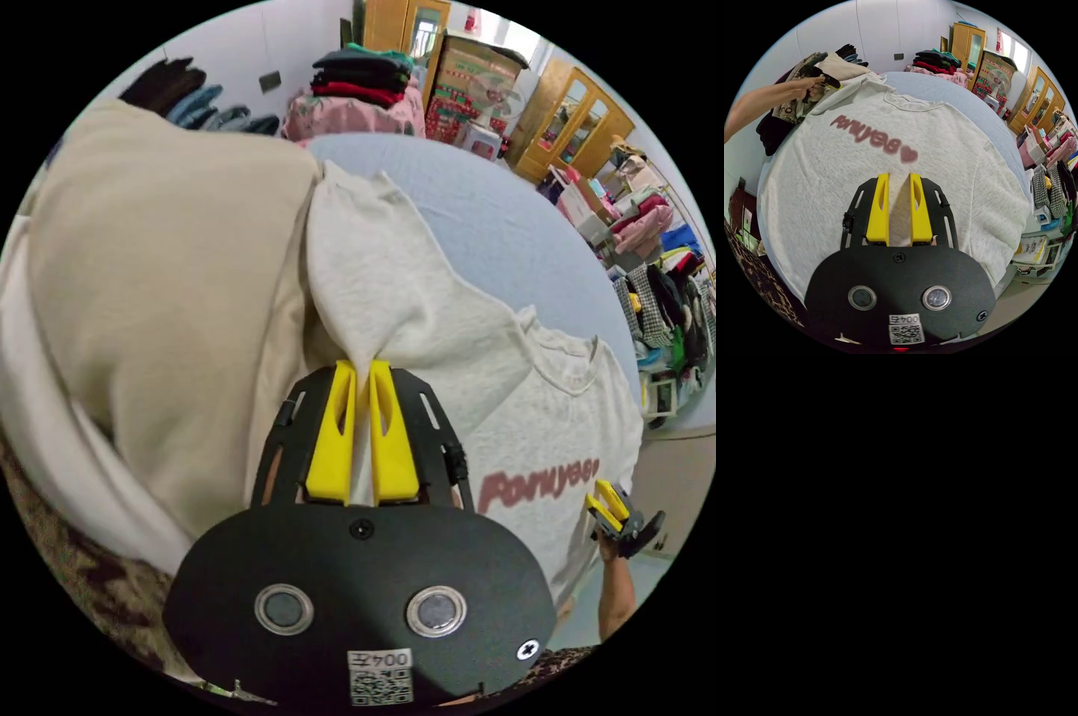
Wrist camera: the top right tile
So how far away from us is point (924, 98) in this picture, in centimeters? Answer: 40.6 cm
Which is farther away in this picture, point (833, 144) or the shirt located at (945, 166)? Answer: point (833, 144)
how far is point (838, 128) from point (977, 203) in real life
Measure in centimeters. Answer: 51.5 cm
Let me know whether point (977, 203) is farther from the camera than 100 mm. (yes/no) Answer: yes
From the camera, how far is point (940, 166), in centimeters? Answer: 24.3 cm
